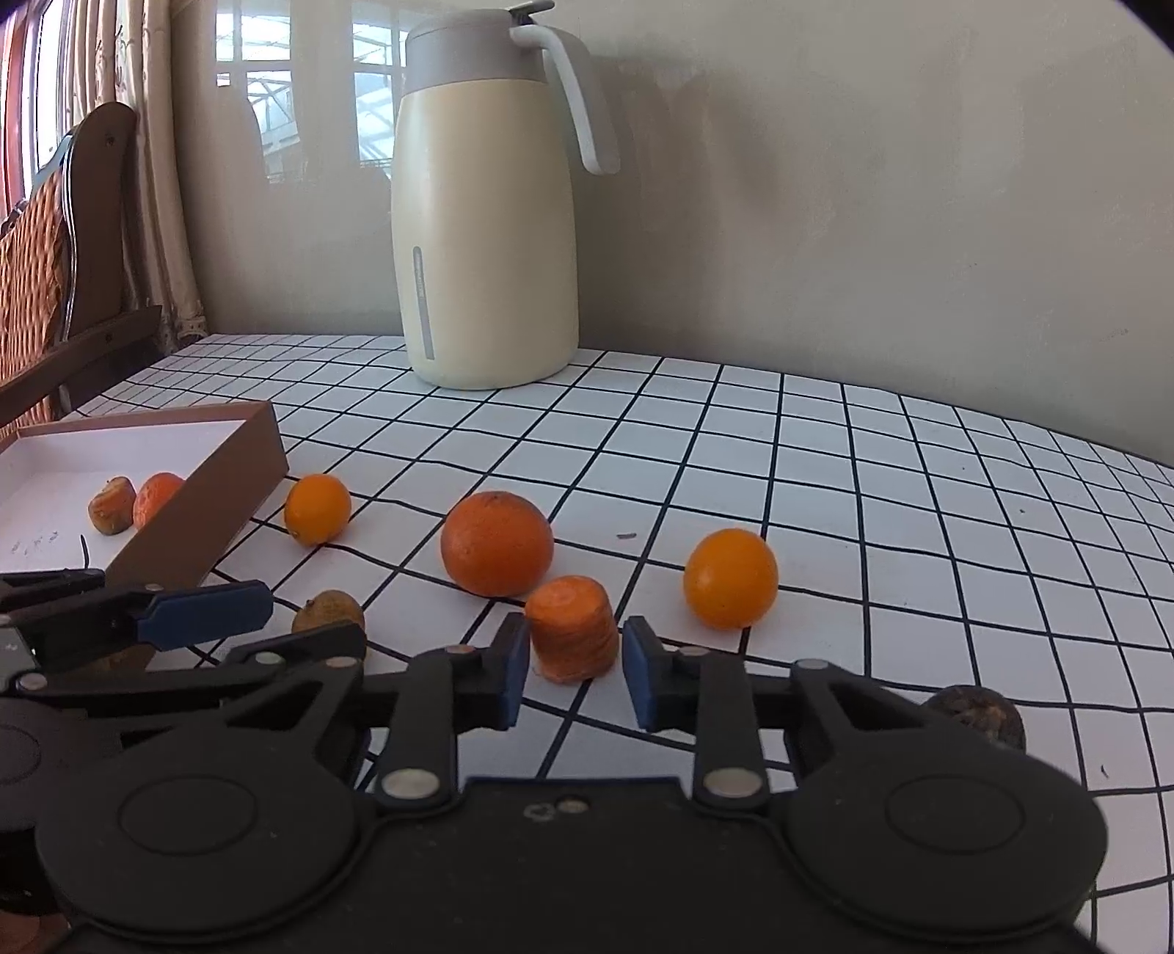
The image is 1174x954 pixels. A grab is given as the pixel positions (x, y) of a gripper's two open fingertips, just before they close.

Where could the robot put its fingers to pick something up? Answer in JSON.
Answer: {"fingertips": [[275, 535], [372, 511]]}

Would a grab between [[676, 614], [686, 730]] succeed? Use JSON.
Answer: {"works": false, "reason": "finger_hits_object"}

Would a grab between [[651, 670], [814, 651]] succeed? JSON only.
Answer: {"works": false, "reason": "misses"}

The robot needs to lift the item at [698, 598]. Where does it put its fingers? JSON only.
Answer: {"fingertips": [[652, 585], [801, 613]]}

